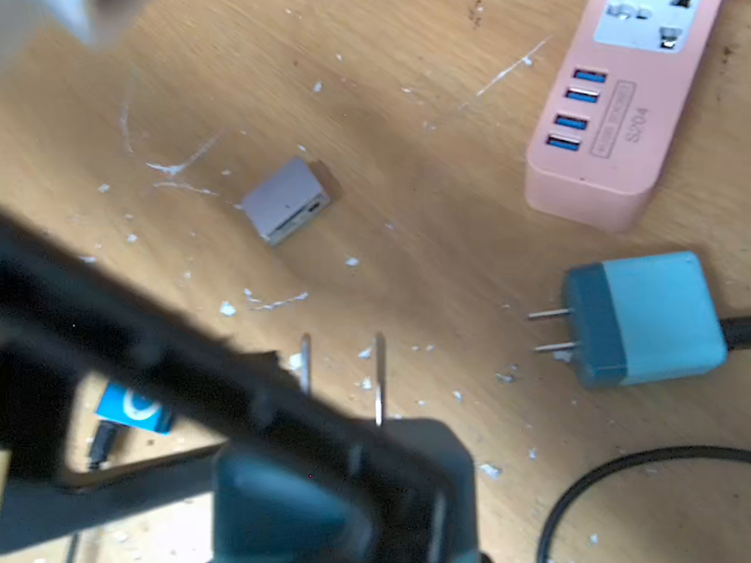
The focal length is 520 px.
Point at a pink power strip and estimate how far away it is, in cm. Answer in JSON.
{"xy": [601, 134], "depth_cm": 20.6}
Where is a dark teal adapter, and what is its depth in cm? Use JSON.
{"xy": [637, 308], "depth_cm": 18.5}
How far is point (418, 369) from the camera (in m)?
0.231
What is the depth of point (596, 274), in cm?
19.3
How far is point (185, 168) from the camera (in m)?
0.316
